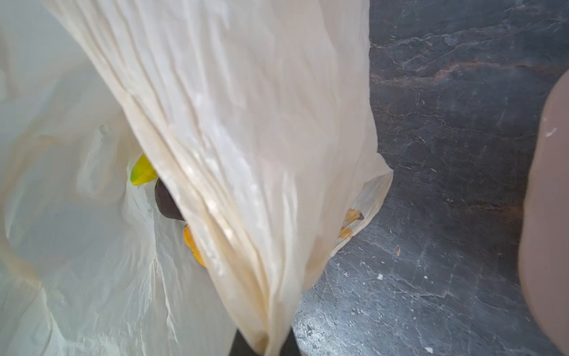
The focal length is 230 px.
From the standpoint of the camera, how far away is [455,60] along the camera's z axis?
0.210m

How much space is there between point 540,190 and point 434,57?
13.4 centimetres

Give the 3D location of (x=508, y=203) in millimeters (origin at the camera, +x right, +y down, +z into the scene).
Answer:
(162, 17, 185)

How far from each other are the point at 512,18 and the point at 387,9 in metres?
0.097

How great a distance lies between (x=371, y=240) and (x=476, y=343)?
0.089 metres

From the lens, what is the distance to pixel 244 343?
0.070m

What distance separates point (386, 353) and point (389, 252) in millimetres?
72

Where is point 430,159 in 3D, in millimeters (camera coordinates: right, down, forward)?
(121, -15, 205)

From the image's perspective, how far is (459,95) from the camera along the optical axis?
0.673ft

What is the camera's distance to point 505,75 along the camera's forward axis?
0.196 m

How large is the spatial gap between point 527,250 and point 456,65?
5.88 inches

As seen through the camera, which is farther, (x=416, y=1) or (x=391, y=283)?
(x=416, y=1)

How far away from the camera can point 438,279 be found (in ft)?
0.631

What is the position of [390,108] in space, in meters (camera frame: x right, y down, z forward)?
(0.097, -0.061, 0.223)

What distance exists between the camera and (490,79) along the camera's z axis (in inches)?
7.85

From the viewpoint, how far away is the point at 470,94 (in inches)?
7.97

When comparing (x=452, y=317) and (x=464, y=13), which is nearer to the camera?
(x=452, y=317)

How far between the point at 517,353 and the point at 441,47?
0.221 metres

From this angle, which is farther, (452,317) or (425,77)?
(425,77)

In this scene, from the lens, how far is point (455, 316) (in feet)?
0.606

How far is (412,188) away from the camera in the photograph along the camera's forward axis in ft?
0.679
